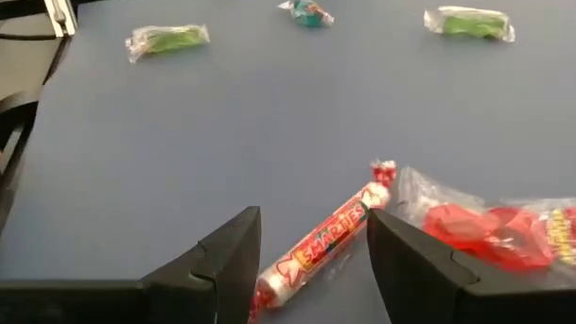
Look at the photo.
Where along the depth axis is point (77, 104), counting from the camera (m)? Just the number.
0.214

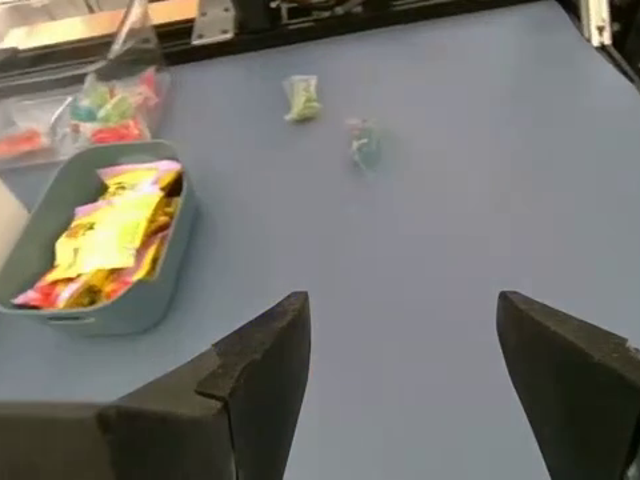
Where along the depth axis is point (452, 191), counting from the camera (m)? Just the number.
0.356

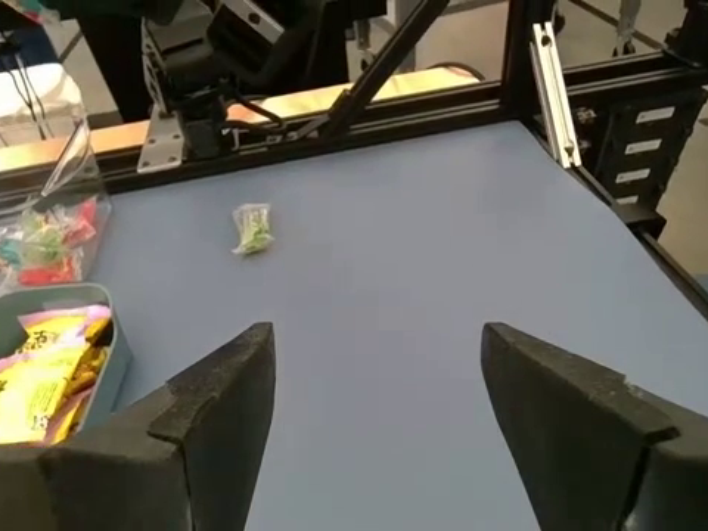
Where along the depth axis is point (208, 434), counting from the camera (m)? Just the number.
0.065

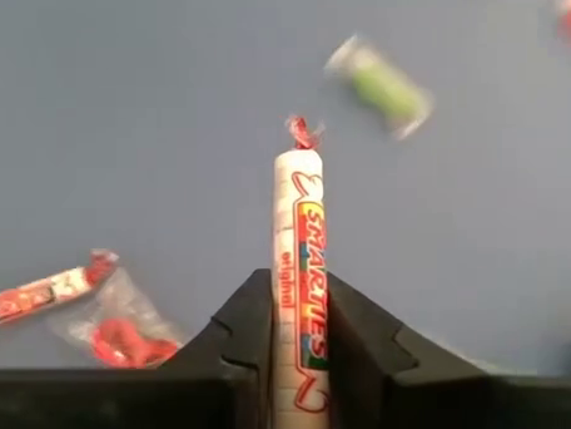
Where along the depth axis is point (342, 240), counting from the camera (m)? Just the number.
0.227

